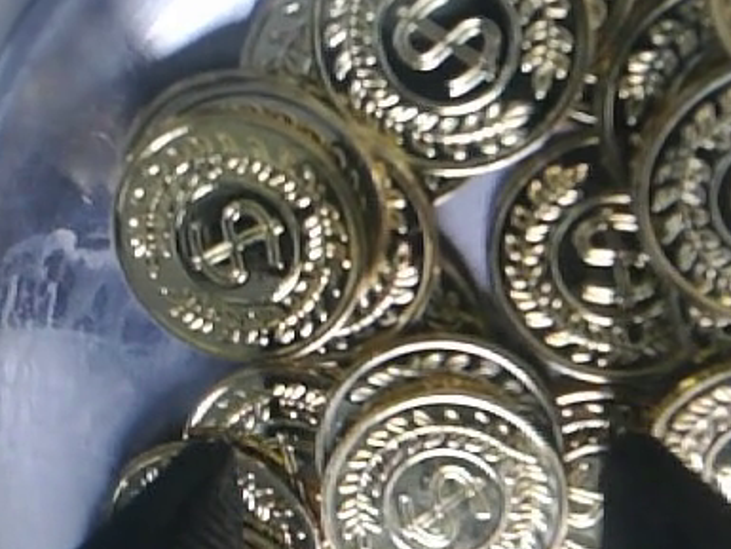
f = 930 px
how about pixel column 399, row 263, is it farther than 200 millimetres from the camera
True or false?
false

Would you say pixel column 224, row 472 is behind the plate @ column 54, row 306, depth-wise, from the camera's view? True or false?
false

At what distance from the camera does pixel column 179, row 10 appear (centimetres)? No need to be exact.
12

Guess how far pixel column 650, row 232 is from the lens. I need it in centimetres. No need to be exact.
11

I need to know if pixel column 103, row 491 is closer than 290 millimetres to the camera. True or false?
true

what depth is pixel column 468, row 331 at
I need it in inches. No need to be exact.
5

